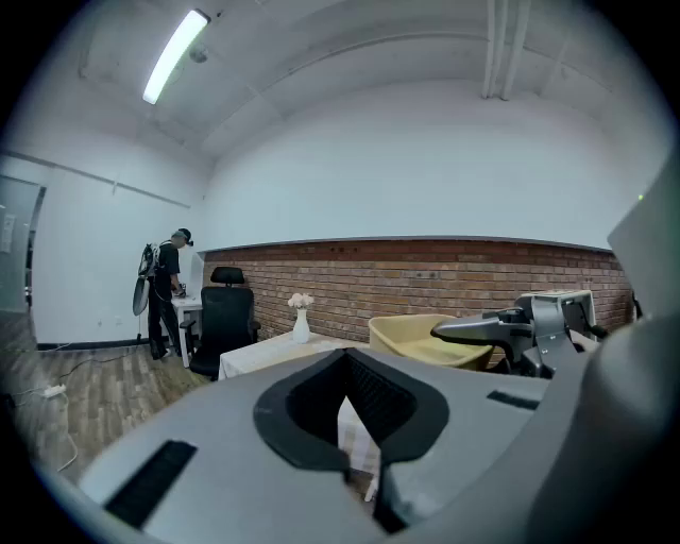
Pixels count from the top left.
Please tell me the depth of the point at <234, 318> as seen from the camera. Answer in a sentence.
The point at <234, 318> sits about 1.41 meters away.
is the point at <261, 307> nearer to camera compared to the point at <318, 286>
No
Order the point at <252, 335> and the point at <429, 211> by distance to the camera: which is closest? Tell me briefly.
The point at <429, 211>.
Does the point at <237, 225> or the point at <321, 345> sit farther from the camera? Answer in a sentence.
That would be the point at <237, 225>.
